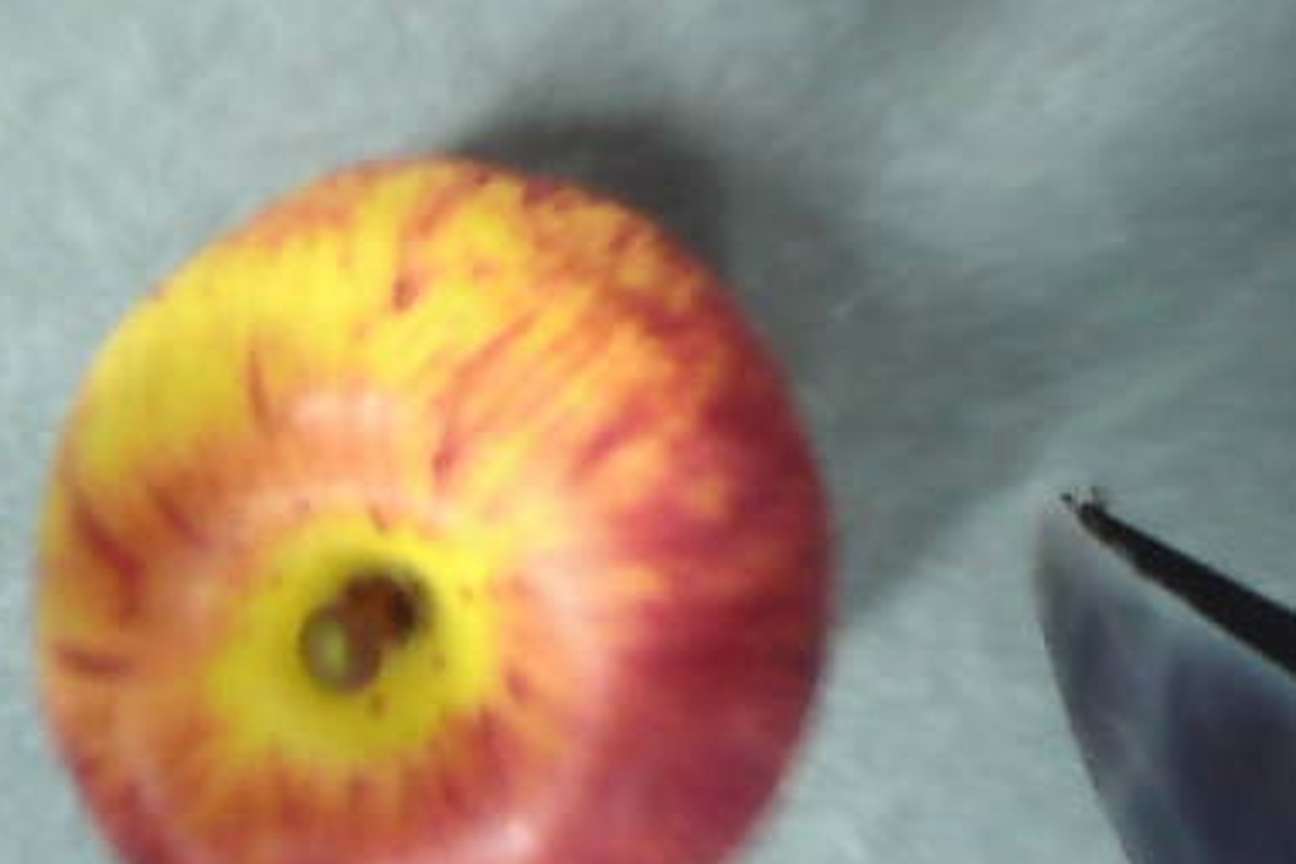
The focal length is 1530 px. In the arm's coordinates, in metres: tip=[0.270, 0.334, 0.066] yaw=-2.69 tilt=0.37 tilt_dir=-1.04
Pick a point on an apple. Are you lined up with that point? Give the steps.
Apple: at (437, 545)
Going straight down, the gripper lands at: (526, 532)
Error right in the picture ≈ -0.007 m
Error up in the picture ≈ 0.000 m
Picture right, in the arm's axes = (cos(yaw), sin(yaw)) = (cos(-2.69), sin(-2.69)) = (-0.900, -0.436)
Picture up, in the arm's axes = (-sin(yaw), cos(yaw)) = (0.436, -0.900)
Move = error right · picture right + error up · picture up = -0.007 · (-0.900, -0.436) + 0.000 · (0.436, -0.900) = (0.006, 0.003) m
Target = tip + move = (0.270, 0.334) + (0.006, 0.003) = (0.276, 0.337) m
Distance to move = √(0.006² + 0.003²) = 0.007 m
Lined up (within 0.02 m)? 0.007 < 0.02, so yes
